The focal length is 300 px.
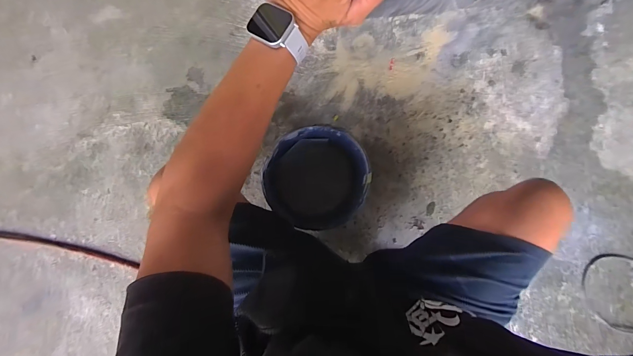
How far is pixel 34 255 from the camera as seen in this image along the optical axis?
0.816 metres

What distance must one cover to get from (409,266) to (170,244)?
1.472 feet

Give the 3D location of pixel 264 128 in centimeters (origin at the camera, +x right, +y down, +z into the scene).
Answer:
(-5.8, -5.5, 33.5)

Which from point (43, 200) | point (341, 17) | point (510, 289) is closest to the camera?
point (341, 17)

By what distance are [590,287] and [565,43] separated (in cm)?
69.9

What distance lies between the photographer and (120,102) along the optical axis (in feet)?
2.667

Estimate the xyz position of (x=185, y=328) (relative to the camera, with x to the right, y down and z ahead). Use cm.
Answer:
(-10.4, 11.9, 23.7)

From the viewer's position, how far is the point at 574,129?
33.93 inches

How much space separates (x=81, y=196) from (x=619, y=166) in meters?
1.529

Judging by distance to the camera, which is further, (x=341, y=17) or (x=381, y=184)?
(x=381, y=184)

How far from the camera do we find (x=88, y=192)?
0.822 meters

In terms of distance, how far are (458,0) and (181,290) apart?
0.440m

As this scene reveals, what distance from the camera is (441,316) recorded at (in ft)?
1.048

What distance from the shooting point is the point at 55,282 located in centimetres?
81.3

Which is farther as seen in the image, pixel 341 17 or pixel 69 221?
pixel 69 221

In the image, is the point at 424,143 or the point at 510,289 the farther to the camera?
the point at 424,143

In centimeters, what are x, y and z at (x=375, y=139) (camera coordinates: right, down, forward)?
(16.9, -11.1, 86.2)

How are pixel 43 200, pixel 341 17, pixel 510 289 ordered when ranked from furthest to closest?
1. pixel 43 200
2. pixel 510 289
3. pixel 341 17

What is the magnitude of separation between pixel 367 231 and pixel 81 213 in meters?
0.800

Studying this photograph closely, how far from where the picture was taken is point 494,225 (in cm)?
54.2

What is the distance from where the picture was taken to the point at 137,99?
0.824 meters

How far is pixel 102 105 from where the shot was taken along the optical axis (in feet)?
2.712

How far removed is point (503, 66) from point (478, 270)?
634 millimetres
